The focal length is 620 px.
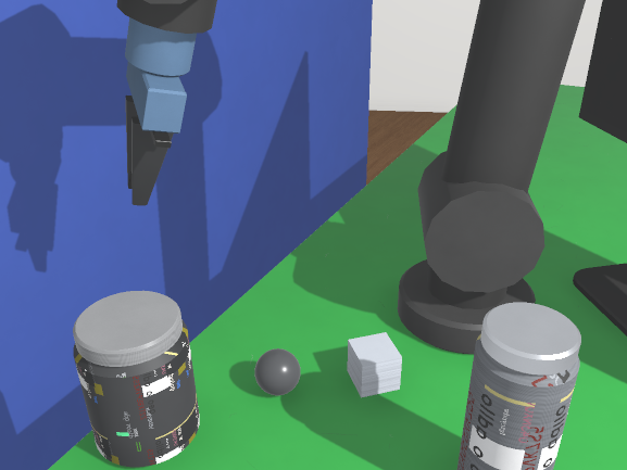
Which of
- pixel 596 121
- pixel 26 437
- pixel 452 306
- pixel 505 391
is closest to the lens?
pixel 505 391

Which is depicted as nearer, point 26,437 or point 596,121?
point 596,121

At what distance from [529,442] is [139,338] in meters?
0.26

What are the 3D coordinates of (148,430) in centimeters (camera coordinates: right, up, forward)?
(-12.1, -14.3, 45.2)

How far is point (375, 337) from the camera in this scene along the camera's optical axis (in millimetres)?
555

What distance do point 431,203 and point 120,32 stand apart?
1.723 ft

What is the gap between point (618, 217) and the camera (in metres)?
0.83

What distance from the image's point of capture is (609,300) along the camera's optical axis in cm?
64.8

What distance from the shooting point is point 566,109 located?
1.25m

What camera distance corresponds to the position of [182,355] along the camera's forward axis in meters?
0.45

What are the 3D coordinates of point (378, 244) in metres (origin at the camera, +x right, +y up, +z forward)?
(0.081, -0.012, 0.775)

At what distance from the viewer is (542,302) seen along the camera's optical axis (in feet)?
2.18

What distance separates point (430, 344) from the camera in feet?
1.97

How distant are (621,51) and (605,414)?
1.322ft

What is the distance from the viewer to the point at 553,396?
36.9cm

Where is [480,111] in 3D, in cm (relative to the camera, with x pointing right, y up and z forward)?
(13.6, 10.1, 51.1)

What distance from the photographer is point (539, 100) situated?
49.9 cm

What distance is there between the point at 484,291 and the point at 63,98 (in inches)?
22.15

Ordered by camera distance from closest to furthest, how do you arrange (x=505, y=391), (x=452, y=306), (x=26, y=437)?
(x=505, y=391), (x=452, y=306), (x=26, y=437)

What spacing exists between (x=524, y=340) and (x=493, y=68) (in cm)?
22.9

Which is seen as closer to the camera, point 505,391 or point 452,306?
point 505,391

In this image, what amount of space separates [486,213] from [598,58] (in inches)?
13.19
